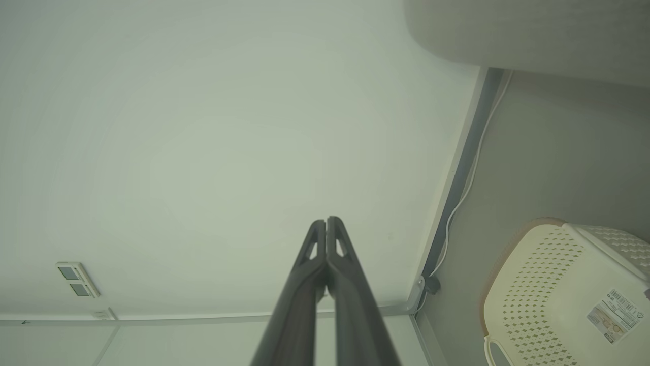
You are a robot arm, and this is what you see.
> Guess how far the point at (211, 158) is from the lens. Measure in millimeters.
About 691 millimeters.
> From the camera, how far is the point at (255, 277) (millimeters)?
The point at (255, 277) sits about 940 millimeters away.
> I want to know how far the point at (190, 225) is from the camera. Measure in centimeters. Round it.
80 centimeters, roughly.
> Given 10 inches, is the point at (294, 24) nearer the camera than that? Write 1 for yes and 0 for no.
0
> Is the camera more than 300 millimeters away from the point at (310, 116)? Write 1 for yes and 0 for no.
1
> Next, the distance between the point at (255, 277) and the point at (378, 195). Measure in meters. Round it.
Estimated: 0.55 meters.
